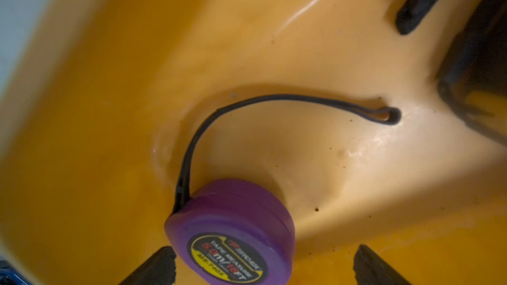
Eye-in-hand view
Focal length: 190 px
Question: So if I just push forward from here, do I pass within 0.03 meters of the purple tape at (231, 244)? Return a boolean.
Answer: True

